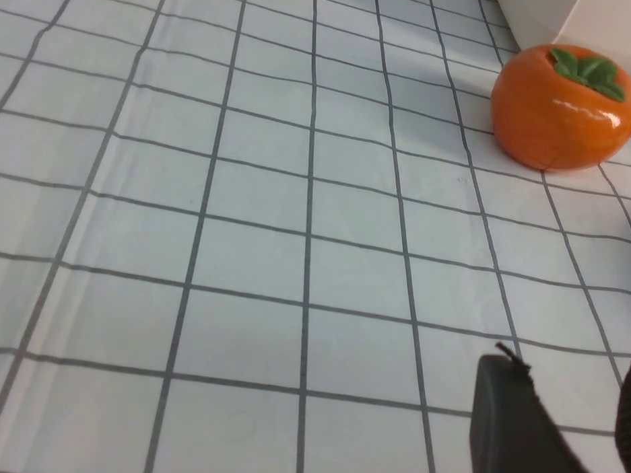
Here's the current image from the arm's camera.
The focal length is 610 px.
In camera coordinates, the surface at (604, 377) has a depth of 0.247 m.
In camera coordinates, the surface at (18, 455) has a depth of 0.172 m.
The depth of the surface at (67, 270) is 0.218 m.
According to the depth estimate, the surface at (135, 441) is 0.182 m from the camera.
